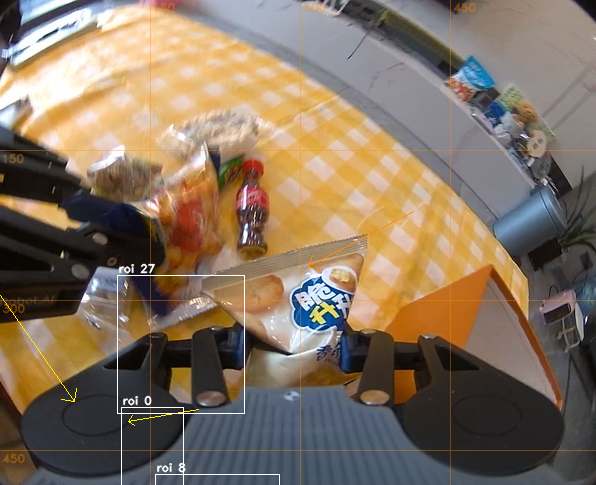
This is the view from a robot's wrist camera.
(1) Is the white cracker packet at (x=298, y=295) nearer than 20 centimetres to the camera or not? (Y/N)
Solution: Y.
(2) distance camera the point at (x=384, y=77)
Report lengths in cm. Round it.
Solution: 114 centimetres.
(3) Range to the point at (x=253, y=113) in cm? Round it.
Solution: 33 centimetres.
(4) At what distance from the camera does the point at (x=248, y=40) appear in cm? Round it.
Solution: 122 centimetres.
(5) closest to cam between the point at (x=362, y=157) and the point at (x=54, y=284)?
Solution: The point at (x=54, y=284).
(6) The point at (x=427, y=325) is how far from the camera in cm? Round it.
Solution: 19 centimetres.
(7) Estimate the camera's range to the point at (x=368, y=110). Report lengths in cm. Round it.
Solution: 124 centimetres.
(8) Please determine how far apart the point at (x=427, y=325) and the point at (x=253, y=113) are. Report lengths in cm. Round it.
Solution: 32 centimetres.
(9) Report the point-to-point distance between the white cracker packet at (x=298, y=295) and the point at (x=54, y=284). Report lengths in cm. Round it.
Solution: 10 centimetres.
